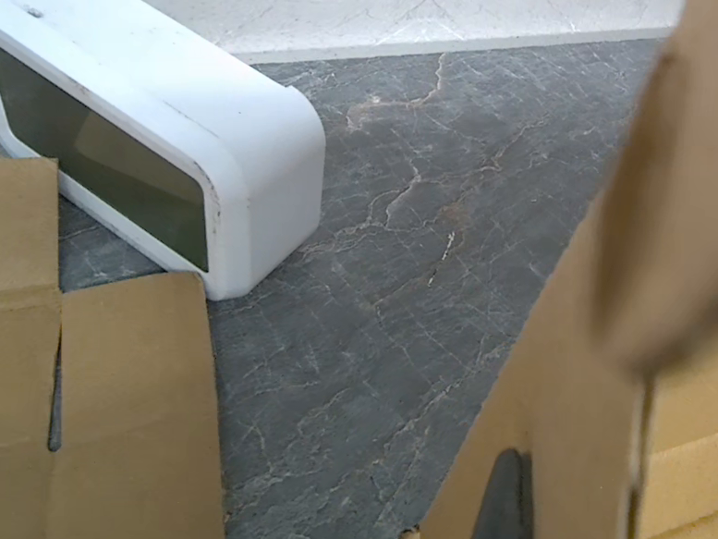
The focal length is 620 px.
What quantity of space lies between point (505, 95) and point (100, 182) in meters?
0.232

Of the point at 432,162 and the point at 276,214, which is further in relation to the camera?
the point at 432,162

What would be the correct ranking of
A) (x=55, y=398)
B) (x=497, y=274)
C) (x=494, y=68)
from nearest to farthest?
1. (x=55, y=398)
2. (x=497, y=274)
3. (x=494, y=68)

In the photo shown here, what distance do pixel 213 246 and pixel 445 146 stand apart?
6.01 inches

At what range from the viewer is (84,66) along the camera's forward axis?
0.243 meters

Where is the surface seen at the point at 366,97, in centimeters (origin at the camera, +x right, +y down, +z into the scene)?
(0.5, -9.6, 37.4)

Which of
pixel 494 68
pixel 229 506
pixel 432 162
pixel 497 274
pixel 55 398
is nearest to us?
pixel 229 506

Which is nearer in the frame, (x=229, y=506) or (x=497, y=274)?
(x=229, y=506)

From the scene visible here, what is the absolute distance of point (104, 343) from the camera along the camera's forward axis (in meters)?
0.260

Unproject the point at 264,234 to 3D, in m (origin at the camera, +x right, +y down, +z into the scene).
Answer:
(-0.032, -0.014, 0.254)

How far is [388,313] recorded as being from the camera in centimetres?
28.3

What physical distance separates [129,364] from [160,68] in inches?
3.83

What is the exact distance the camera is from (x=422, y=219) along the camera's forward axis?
0.318 metres

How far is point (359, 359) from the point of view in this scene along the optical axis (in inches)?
10.62

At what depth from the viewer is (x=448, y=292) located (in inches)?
11.47

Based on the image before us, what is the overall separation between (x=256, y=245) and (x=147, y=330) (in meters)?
0.045

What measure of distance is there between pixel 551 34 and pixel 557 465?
0.466 metres

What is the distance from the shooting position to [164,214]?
10.27 inches

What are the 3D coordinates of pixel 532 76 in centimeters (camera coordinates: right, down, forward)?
(11.9, -12.5, 40.9)

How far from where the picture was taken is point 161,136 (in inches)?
9.13

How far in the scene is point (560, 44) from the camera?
0.443m

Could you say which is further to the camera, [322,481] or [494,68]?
[494,68]

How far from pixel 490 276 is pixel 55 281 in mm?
171
